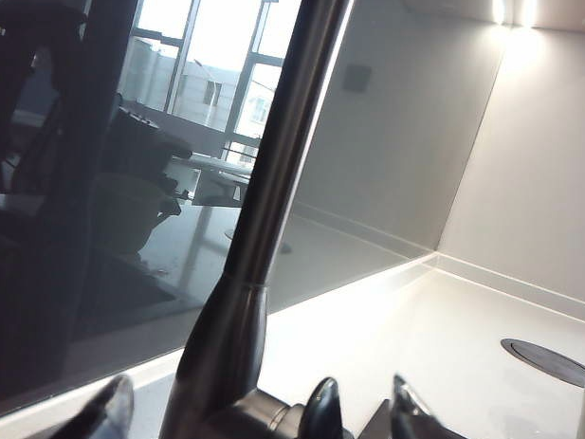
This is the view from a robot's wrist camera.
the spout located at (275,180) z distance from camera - 0.206 metres
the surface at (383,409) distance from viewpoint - 0.416 metres
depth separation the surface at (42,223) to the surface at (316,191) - 0.269 metres
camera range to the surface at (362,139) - 0.544 metres
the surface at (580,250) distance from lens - 1.104 metres
